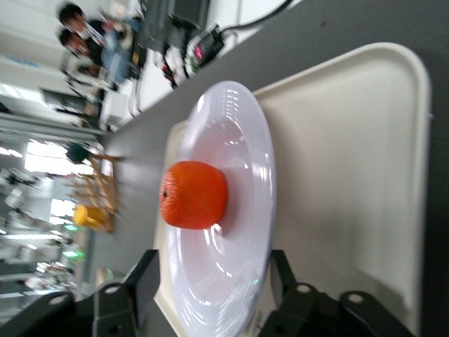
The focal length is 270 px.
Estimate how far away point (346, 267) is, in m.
0.16
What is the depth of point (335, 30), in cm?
19.0
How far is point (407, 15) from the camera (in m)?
0.15
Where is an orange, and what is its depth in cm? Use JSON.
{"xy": [193, 189], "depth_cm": 24.3}
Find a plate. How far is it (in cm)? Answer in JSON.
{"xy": [217, 262], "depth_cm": 26.3}
